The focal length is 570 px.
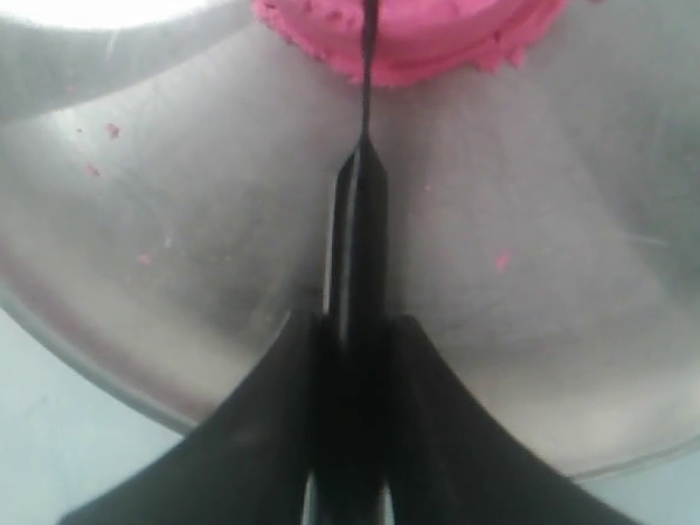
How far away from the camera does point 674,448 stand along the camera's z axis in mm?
132

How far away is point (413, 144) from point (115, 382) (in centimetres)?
8.7

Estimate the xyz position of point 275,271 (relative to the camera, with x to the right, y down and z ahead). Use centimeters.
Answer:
(-1.7, 0.2, 13.4)

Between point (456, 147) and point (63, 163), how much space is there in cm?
9.0

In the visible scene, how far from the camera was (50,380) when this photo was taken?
0.459 ft

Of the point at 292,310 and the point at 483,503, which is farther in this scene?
the point at 292,310

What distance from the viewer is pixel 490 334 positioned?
134 mm

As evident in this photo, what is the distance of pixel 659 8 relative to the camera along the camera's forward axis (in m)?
0.126

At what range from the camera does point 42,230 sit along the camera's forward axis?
0.439 feet

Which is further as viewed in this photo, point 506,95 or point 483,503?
point 506,95

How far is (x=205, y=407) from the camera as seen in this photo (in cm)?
13.4

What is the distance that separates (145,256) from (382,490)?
0.291 ft

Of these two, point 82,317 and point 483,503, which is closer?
point 483,503

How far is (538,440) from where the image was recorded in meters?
0.134

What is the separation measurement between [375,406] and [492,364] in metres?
0.056

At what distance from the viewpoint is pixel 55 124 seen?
13.2 cm

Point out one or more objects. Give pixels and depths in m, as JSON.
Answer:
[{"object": "pink dough", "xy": [439, 25], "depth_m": 0.103}, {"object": "black knife", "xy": [358, 227], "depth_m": 0.118}]

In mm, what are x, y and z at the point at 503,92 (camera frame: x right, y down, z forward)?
(35, -39, 129)
